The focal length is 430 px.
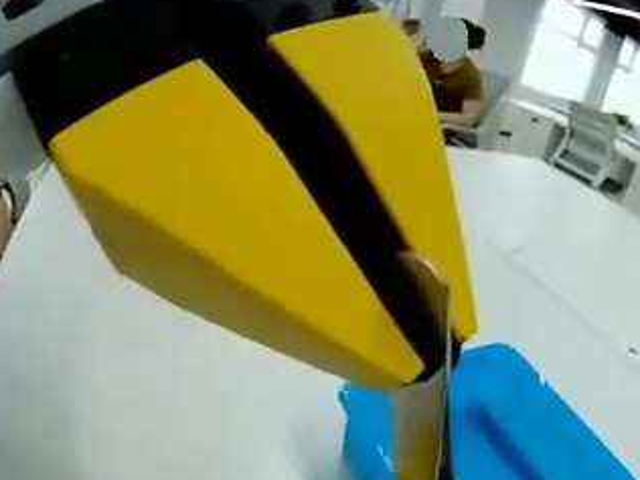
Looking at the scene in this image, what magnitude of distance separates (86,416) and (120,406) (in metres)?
0.03

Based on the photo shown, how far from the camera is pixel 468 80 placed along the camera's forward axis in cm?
203.5

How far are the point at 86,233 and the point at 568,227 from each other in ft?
2.32

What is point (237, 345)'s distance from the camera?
1.030 feet

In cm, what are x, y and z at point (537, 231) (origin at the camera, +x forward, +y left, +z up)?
(59.3, -32.8, 1.9)

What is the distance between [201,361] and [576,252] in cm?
53.5

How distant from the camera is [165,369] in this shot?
28.2 centimetres

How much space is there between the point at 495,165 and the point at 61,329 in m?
0.89

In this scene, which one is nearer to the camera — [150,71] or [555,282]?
[150,71]

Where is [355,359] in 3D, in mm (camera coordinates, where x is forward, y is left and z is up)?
(51, -4, -14)

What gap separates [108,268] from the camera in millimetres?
383

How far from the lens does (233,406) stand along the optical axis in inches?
10.33

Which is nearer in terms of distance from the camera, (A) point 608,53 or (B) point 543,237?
(B) point 543,237

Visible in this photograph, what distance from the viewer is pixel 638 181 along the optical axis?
7.126 feet

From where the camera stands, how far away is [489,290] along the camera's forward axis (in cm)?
42.2

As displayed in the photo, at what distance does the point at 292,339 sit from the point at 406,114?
0.110 ft

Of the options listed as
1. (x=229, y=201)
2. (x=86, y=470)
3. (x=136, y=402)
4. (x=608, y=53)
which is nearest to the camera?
(x=229, y=201)

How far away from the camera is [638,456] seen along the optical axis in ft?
0.76

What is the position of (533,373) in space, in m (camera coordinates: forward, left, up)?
(0.234, -0.132, -0.083)

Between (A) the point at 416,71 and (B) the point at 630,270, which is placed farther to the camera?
(B) the point at 630,270

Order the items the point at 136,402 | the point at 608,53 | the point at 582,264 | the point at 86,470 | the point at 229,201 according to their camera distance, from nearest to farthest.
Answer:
the point at 229,201 < the point at 86,470 < the point at 136,402 < the point at 582,264 < the point at 608,53

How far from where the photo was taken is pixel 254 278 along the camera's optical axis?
0.153ft

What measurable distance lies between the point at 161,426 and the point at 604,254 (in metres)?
0.64
